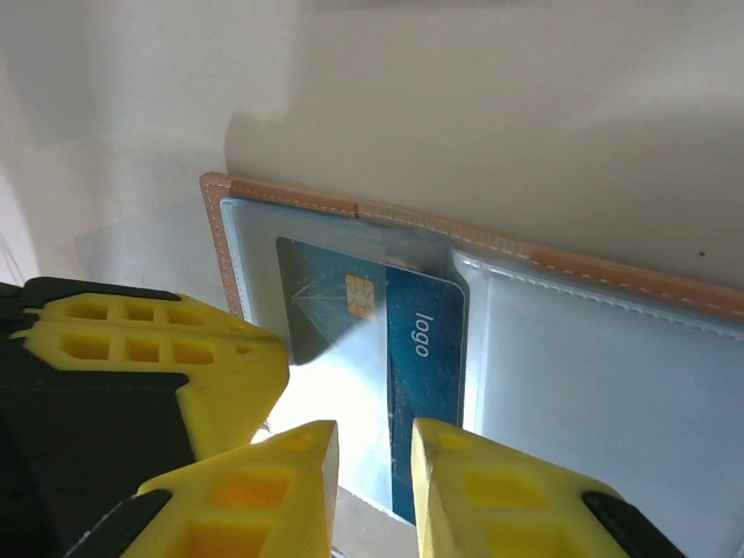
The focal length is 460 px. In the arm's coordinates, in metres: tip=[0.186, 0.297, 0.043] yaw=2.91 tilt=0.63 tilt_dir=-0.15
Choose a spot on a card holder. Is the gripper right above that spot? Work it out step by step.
Card holder: pixel (602, 366)
Spot straight below the gripper: (431, 382)
Offset right in the image ≈ 0.034 m
Offset up in the image ≈ 0.022 m
Image right, in the arm's axes = (cos(yaw), sin(yaw)) = (cos(2.91), sin(2.91)) = (-0.973, 0.230)
Image up, in the arm's axes = (-sin(yaw), cos(yaw)) = (-0.230, -0.973)
Move = offset right * image right + offset up * image up = 0.034 * (-0.973, 0.230) + 0.022 * (-0.230, -0.973) = (-0.038, -0.014) m
New position = tip + move = (0.186, 0.297) + (-0.038, -0.014) = (0.148, 0.283) m
Distance to move = sqrt((-0.038)^2 + (-0.014)^2) = 0.040 m
Lined up (within 0.02 m)? 0.040 >= 0.02, so no
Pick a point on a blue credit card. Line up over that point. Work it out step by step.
Blue credit card: pixel (334, 290)
Spot straight below the gripper: (431, 382)
Offset right in the image ≈ -0.029 m
Offset up in the image ≈ 0.015 m
Image right, in the arm's axes = (cos(yaw), sin(yaw)) = (cos(2.91), sin(2.91)) = (-0.973, 0.230)
Image up, in the arm's axes = (-sin(yaw), cos(yaw)) = (-0.230, -0.973)
Move = offset right * image right + offset up * image up = -0.029 * (-0.973, 0.230) + 0.015 * (-0.230, -0.973) = (0.025, -0.021) m
New position = tip + move = (0.186, 0.297) + (0.025, -0.021) = (0.211, 0.276) m
Distance to move = sqrt(0.025^2 + (-0.021)^2) = 0.033 m
Lined up already (within 0.02 m)? 0.033 >= 0.02, so no
